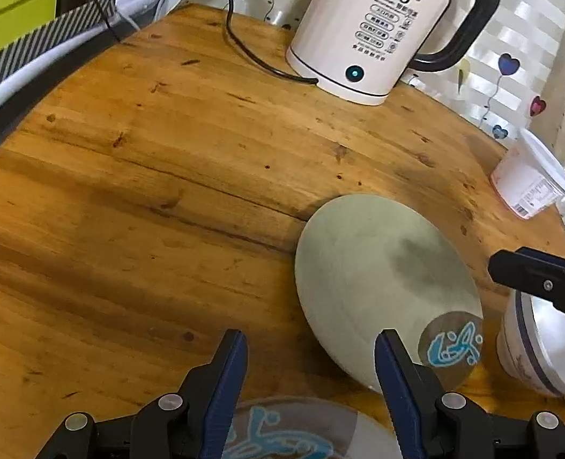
Please tell me the depth of the point at <121, 285> as seen from the camera. Measure in centimetres. Answer: 16.0
Report the point-to-point distance between the point at <539, 245> and the point at <397, 159>. Measure in centimetres. Answer: 25.6
Estimate depth: the point at <539, 245>. Measure in centimetres. Answer: 35.7
In the actual world, the point at <121, 285> is how far from the point at <95, 274>? Measure in centimetres. Answer: 1.7
How far away does the point at <366, 352> sit from the point where this was shot? Measure in centimetres. Answer: 17.1
From the camera's point of view, is the point at <397, 159> more than 50 cm away? Answer: Nope
Depth to the point at <545, 414>, please. Measure in centimetres. Answer: 5.2
